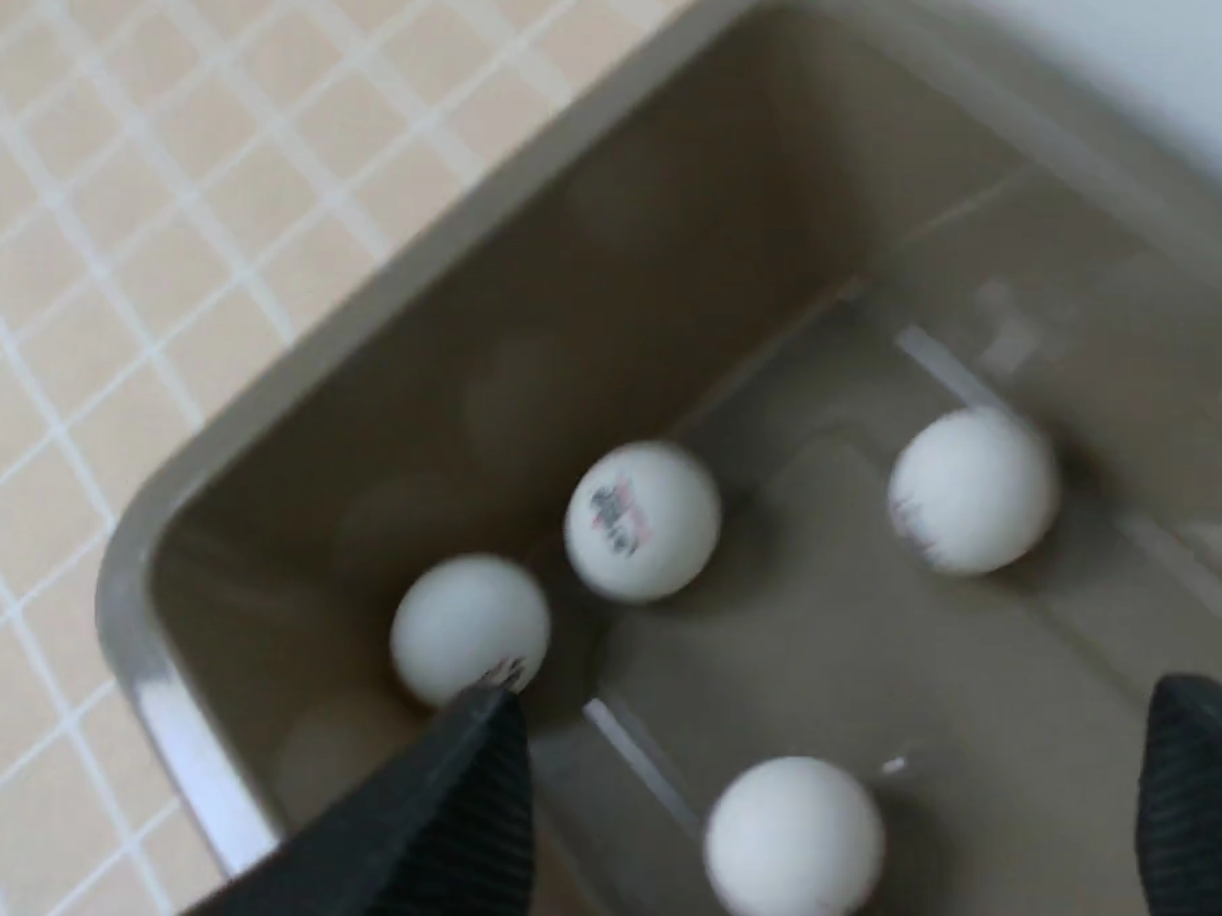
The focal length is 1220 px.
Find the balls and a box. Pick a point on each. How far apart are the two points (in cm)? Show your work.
Balls: at (642, 519), depth ≈ 32.3 cm
Box: at (442, 391), depth ≈ 31.2 cm
Gap in the image plane ≈ 6.0 cm
Depth gap = 32.3 − 31.2 = 1.1 cm
Straight-line distance = √(gap in the image plane² + depth gap²) = √(6.0² + 1.1²) = 6.1 cm
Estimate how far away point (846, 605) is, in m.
0.341
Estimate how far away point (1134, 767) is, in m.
0.302
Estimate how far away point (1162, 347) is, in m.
0.261
